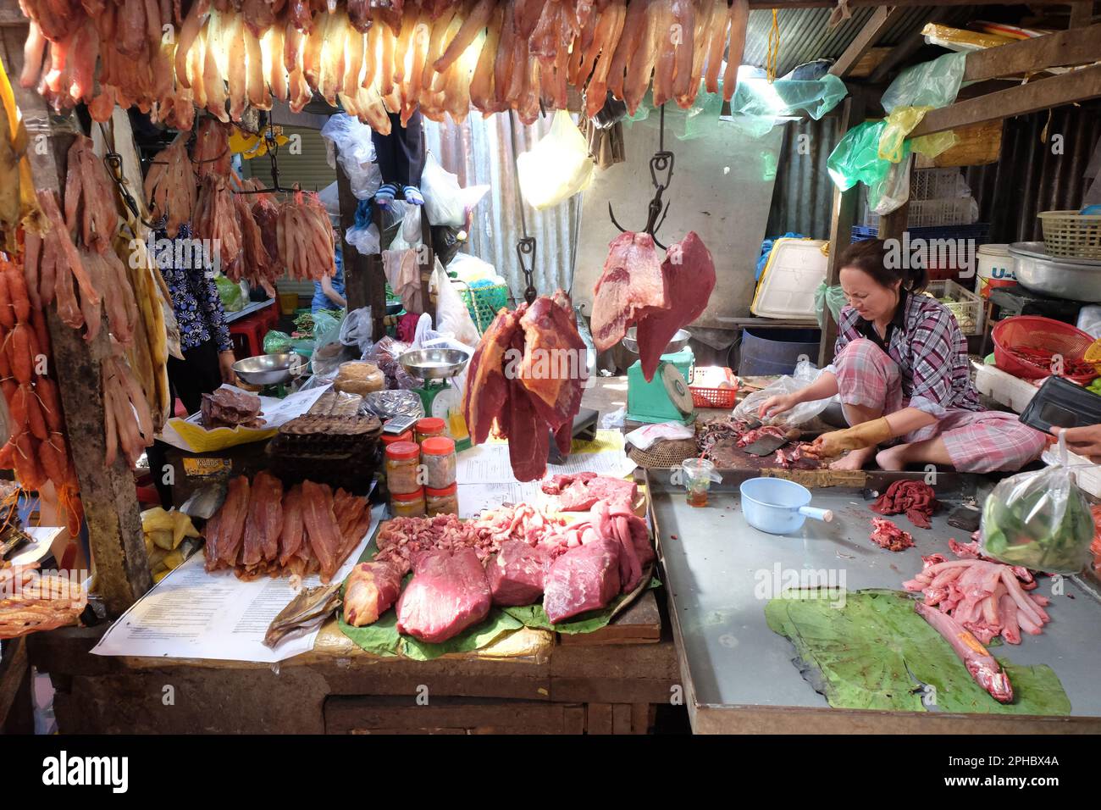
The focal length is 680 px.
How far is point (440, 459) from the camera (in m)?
3.537
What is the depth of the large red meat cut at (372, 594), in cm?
286.5
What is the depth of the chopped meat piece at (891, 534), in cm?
310.2
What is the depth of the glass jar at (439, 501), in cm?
359.0
